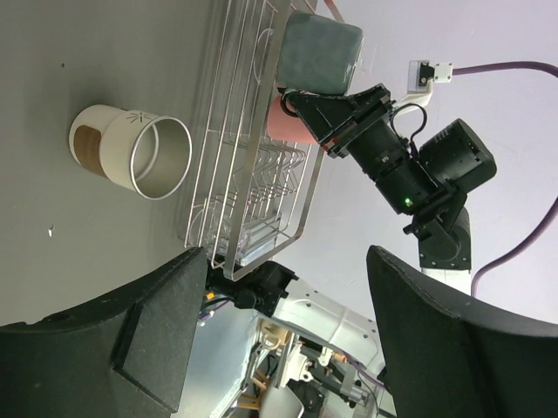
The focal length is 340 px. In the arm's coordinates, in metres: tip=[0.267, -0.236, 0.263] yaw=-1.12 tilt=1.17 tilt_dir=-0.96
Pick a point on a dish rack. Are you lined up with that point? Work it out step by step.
Dish rack: at (248, 189)
Spot straight below the gripper: left of the picture
Gap right in the picture: about 0.191 m
Gap up in the picture: about -0.144 m
Picture right, in the arm's axes = (cos(yaw), sin(yaw)) = (cos(-1.12), sin(-1.12)) = (0.436, -0.900)
Picture up, in the arm's axes = (-sin(yaw), cos(yaw)) = (0.900, 0.436)
Move = gap right * picture right + gap up * picture up = 0.191 * (0.436, -0.900) + (-0.144) * (0.900, 0.436) = (-0.046, -0.235) m
Goal = tip + move = (0.267, -0.236) + (-0.046, -0.235) = (0.221, -0.471) m
Length of the move = sqrt((-0.046)^2 + (-0.235)^2) = 0.239 m
Lined up (within 0.02 m)? 0.239 >= 0.02, so no
